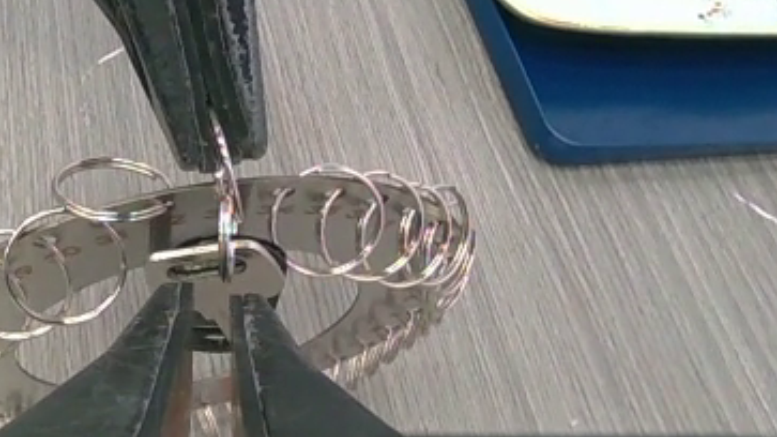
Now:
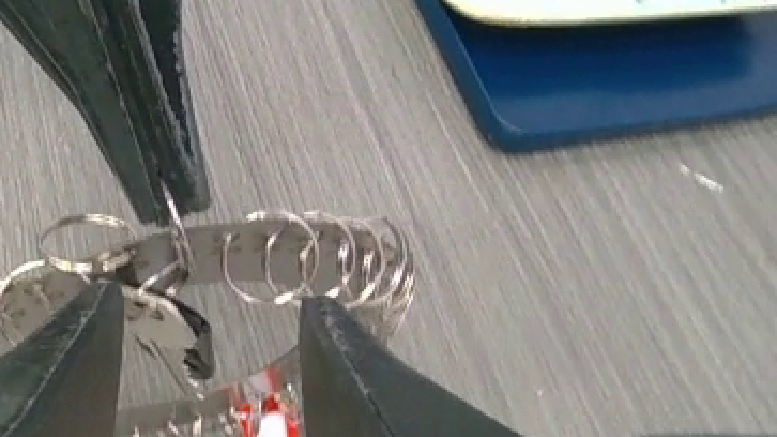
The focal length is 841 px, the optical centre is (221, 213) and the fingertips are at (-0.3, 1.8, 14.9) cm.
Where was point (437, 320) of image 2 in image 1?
[468, 333]
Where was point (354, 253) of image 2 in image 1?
[421, 224]
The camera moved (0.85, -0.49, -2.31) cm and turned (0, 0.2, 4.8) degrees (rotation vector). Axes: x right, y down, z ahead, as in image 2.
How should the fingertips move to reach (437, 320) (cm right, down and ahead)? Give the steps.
Same point in image 1: (468, 333)
Lens distortion: small
With the camera's turn undone = (468, 333) rotated by (0, -0.2, -4.8) degrees = (474, 312)
Parallax in x = 474 - 437 = 37 px
Pixels from centre = 474 - 221 = 253 px
Depth = (focal length × move right - pixels from centre × move ahead) / parallax = (841 × 0.85 - 253 × (-2.31)) / 37 = (714.85 - (-584.43)) / 37 = 1299.28 / 37 = 35.1 cm
Right of the camera = (x - centre x) × depth / focal length = (437 - 221) × 35.1 / 841 = 9.0 cm
Down from the camera = (y - centre y) × depth / focal length = (320 - 213) × 35.1 / 841 = 4.5 cm
From the fingertips = (right, down, depth) - fingertips = (9.0, 4.5, 35.1) - (-0.3, 1.8, 14.9) = (9.3, 2.7, 20.2) cm
Would closing now pinch that exact spot? no
